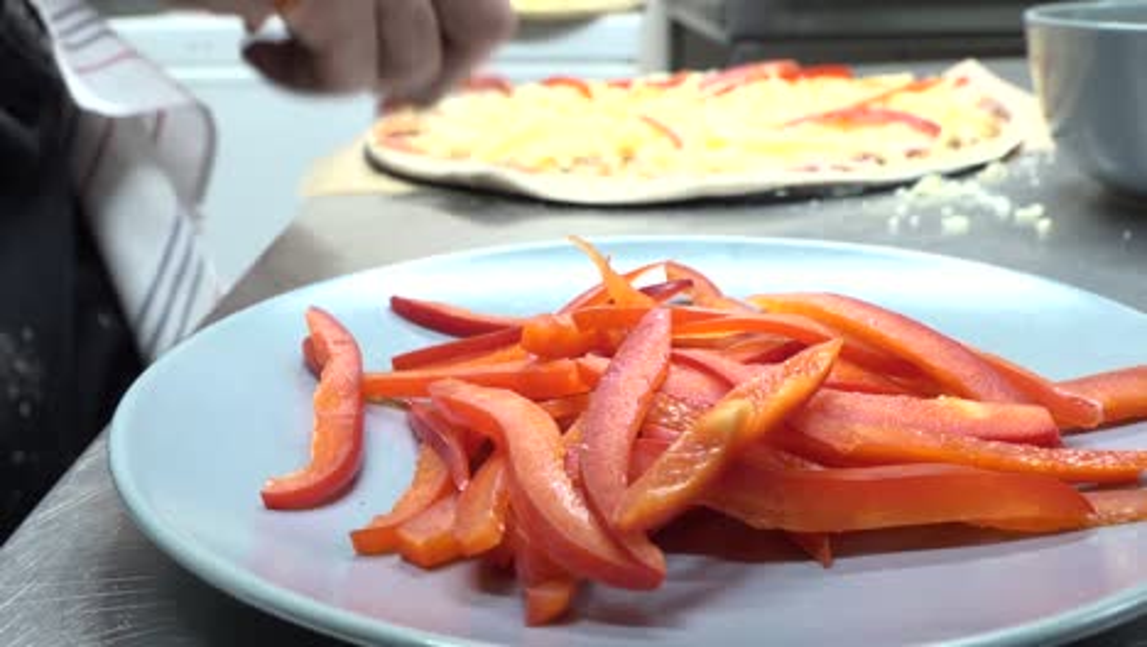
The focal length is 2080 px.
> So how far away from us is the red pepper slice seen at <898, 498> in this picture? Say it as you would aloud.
four hundred eighty-six millimetres
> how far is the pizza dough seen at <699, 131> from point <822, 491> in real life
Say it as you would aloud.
four hundred twenty-two millimetres
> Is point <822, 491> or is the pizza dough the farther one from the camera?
the pizza dough
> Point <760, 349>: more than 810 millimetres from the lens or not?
no
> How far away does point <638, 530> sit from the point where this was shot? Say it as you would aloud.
four hundred seventy-three millimetres
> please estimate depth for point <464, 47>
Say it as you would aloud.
seven hundred fifty-eight millimetres
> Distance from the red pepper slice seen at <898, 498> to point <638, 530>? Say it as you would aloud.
sixty-three millimetres
